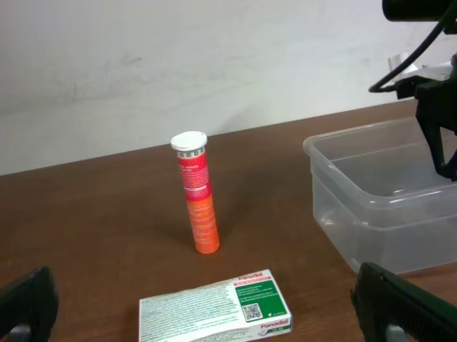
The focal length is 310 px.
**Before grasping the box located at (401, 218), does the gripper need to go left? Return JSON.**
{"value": false}

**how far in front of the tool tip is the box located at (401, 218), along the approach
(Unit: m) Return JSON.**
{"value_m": 0.131}

